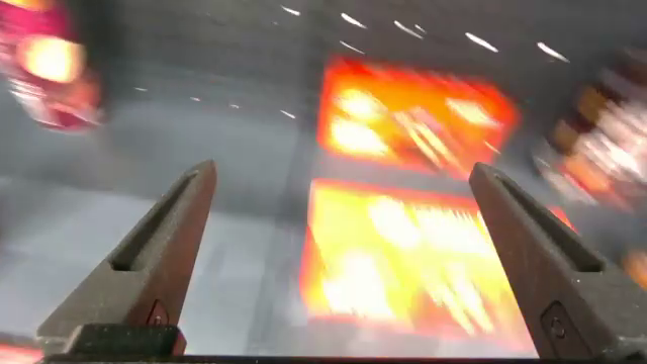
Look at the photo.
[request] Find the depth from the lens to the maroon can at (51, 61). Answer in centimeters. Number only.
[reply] 33
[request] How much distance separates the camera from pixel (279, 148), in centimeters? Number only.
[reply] 39
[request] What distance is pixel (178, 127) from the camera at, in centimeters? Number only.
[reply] 40
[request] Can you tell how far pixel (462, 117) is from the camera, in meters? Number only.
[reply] 0.36
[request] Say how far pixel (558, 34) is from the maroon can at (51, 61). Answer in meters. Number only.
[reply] 0.51
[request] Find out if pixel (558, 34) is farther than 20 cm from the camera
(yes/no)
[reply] Yes
